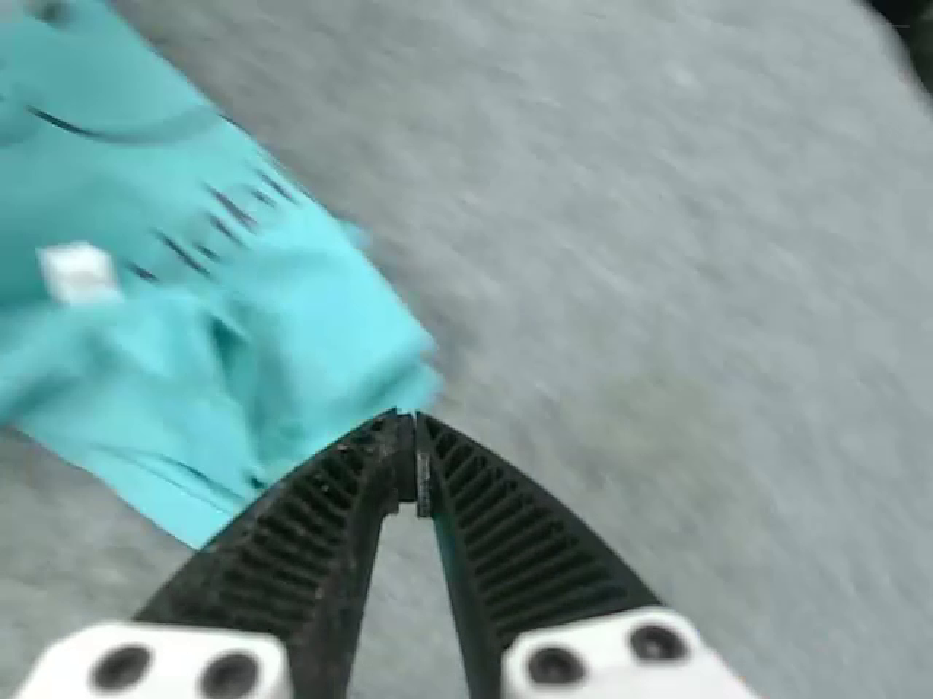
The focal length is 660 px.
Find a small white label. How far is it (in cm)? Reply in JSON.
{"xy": [79, 273], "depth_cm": 20.2}
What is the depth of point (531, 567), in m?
0.09
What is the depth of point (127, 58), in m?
0.21
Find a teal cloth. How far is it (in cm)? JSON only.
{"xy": [254, 338], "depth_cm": 21.9}
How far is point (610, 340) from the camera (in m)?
0.27
